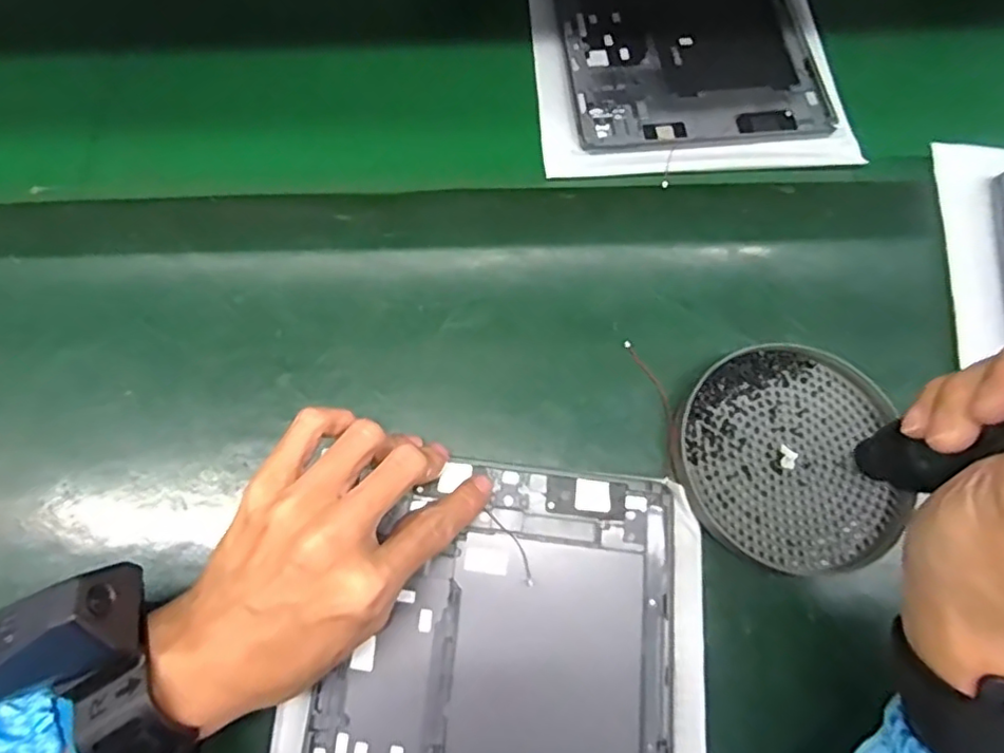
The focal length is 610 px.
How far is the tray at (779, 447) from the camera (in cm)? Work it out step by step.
Edge pixels: (688, 498), (916, 498)
Real size ≈ 11.8 cm
Apparent size = 916 - 688 = 228 px
Distance = focal length · real size / apparent size = 610 · 11.8 / 228 = 31.6 cm
